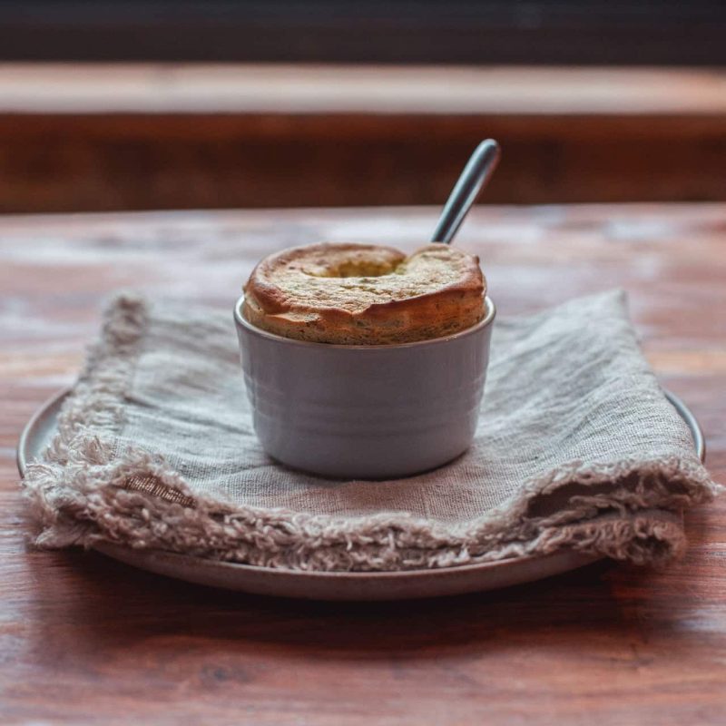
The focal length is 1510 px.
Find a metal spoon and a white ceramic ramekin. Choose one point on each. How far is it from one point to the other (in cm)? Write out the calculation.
Metal spoon: at (466, 190), depth ≈ 63.1 cm
White ceramic ramekin: at (365, 399), depth ≈ 52.4 cm
Offset in the image plane ≈ 9.5 cm
Depth offset = 63.1 − 52.4 = 10.7 cm
Straight-line distance = √(offset in the image plane² + depth offset²) = √(9.5² + 10.7²) = 14.3 cm
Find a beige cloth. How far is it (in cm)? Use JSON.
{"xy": [466, 510], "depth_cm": 51.0}
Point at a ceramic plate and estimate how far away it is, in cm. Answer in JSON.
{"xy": [328, 582], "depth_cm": 46.0}
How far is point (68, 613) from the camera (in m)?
0.470
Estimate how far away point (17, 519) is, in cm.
52.3
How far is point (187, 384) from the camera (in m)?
0.609
